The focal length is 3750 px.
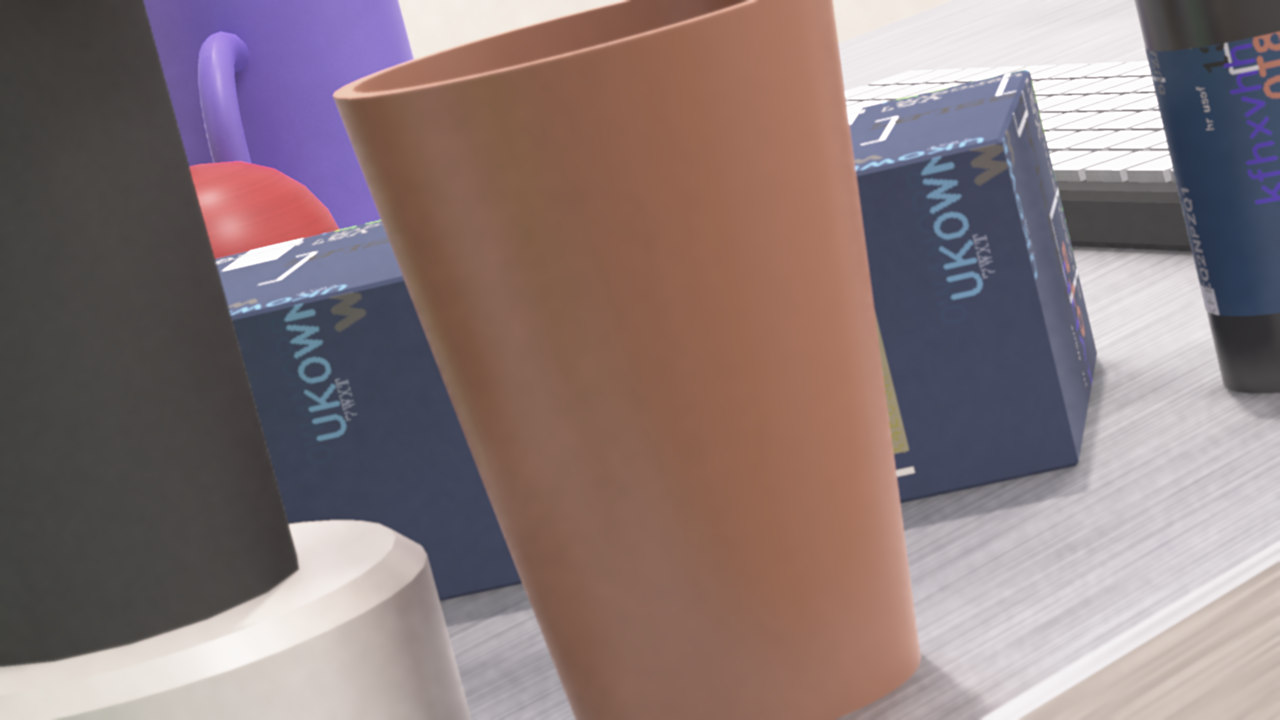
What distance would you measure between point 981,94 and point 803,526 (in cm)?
20.6

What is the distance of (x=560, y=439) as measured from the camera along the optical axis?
0.54m

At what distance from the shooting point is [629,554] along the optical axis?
21.36 inches

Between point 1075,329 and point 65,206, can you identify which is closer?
point 65,206

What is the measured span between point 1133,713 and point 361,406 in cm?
18.9

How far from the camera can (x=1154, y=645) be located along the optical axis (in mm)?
559

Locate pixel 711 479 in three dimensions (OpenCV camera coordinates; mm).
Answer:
(10, 17, 538)

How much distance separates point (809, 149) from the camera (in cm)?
53.9

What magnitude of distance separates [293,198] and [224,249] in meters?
0.03

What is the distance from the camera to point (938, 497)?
67.6 centimetres

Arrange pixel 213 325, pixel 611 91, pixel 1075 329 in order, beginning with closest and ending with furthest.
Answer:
pixel 611 91 → pixel 213 325 → pixel 1075 329

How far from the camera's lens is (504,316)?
0.54 meters

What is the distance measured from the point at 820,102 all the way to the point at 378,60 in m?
0.52

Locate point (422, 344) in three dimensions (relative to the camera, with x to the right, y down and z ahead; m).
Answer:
(-0.040, -0.003, 0.686)

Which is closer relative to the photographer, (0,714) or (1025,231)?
(0,714)

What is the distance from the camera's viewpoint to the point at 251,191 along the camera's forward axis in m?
0.95

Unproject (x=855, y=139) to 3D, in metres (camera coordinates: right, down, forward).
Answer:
(0.041, -0.042, 0.712)

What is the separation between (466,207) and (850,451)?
0.07 meters

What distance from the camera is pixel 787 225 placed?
21.12 inches

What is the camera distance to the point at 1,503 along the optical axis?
55.5 centimetres

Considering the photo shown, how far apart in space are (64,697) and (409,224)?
8.4cm

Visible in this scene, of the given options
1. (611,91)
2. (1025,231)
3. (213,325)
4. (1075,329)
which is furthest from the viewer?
(1075,329)

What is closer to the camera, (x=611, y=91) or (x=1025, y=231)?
(x=611, y=91)
